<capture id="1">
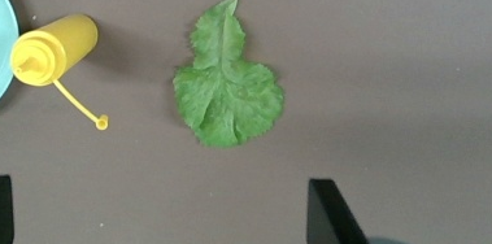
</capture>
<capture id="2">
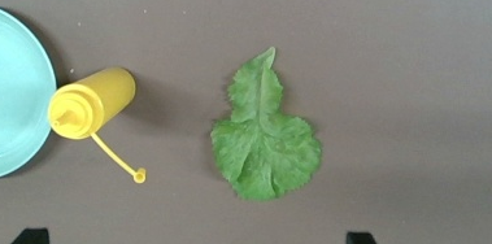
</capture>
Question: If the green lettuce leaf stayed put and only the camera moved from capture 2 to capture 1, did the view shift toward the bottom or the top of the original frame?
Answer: The bottom

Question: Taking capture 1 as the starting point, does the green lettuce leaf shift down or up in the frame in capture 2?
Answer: Down

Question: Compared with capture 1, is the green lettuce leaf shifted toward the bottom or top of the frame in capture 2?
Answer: Bottom

